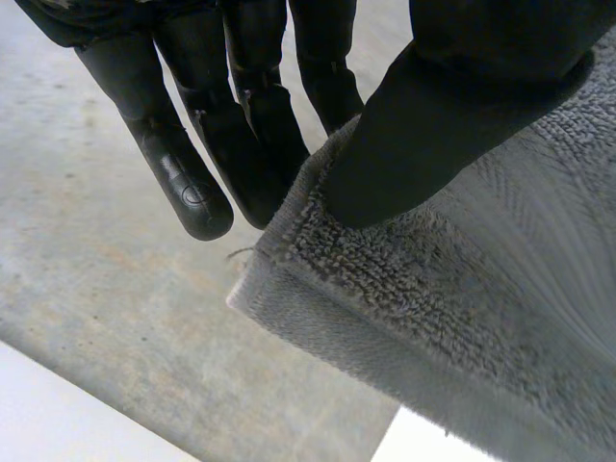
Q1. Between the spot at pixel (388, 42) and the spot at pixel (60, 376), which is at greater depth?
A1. spot at pixel (388, 42)

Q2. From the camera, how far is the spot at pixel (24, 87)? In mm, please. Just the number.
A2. 681

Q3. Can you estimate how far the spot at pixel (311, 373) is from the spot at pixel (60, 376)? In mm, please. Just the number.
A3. 439

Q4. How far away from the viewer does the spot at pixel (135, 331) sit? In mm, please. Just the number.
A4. 671

